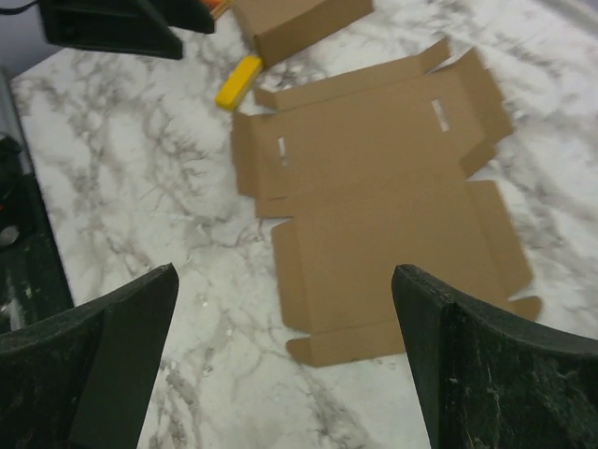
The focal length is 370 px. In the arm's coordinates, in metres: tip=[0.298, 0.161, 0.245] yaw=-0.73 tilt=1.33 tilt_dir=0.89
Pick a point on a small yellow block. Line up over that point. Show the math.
Small yellow block: at (239, 81)
Where the gripper would land: (339, 347)
Offset right in the image ≈ -0.115 m
Offset up in the image ≈ 0.353 m
Image right, in the arm's axes = (cos(yaw), sin(yaw)) = (cos(-0.73), sin(-0.73)) = (0.745, -0.667)
Image up, in the arm's axes = (-sin(yaw), cos(yaw)) = (0.667, 0.745)
Move = offset right × image right + offset up × image up = -0.115 × (0.745, -0.667) + 0.353 × (0.667, 0.745) = (0.150, 0.340) m
Goal = tip + move = (0.298, 0.161) + (0.150, 0.340) = (0.448, 0.501) m
Length of the move = √(0.150² + 0.340²) = 0.372 m
Lined up to begin with (within 0.02 m)? 0.372 ≥ 0.02, so no
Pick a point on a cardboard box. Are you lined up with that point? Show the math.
Cardboard box: at (433, 220)
Where the gripper would land: (339, 347)
Offset right in the image ≈ 0.107 m
Offset up in the image ≈ 0.124 m
Image right, in the arm's axes = (cos(yaw), sin(yaw)) = (cos(-0.73), sin(-0.73)) = (0.745, -0.667)
Image up, in the arm's axes = (-sin(yaw), cos(yaw)) = (0.667, 0.745)
Move = offset right × image right + offset up × image up = 0.107 × (0.745, -0.667) + 0.124 × (0.667, 0.745) = (0.162, 0.021) m
Goal = tip + move = (0.298, 0.161) + (0.162, 0.021) = (0.460, 0.182) m
Length of the move = √(0.162² + 0.021²) = 0.163 m
Lined up (within 0.02 m)? 0.163 ≥ 0.02, so no
